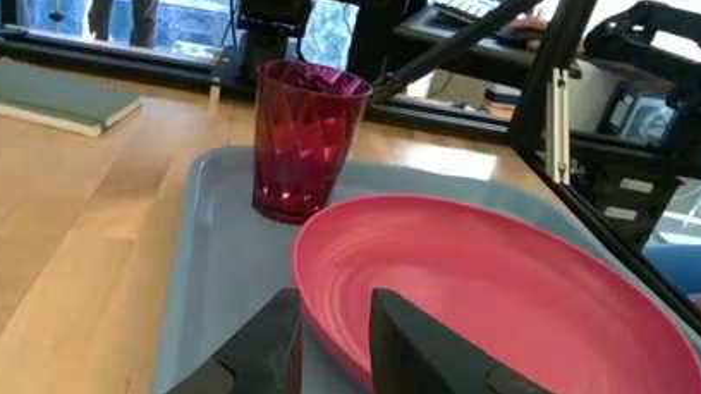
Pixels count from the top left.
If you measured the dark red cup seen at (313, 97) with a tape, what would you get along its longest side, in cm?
13.0
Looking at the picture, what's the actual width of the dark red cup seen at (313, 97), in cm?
7.3
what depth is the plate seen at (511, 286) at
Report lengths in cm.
43.6
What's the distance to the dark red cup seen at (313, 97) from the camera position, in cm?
40.1
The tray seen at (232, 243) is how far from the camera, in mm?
431
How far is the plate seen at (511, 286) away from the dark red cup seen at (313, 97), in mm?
214
